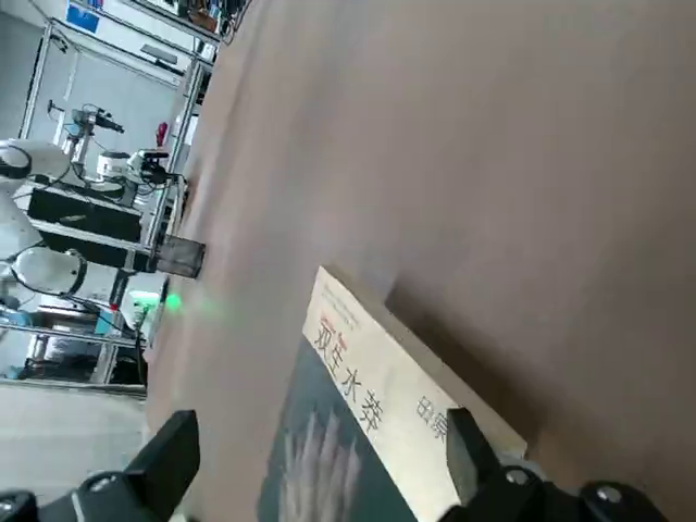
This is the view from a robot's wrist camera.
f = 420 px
> camera to the dark-grey paperback located at (348, 436) distance pls
23.8cm
> Report the depth value at the surface at (410, 35).
32.6cm
> the depth at the surface at (573, 305)?
15.8cm
> Quick one: the surface at (129, 287) or the surface at (406, 451), which is farther out from the camera?
the surface at (129, 287)
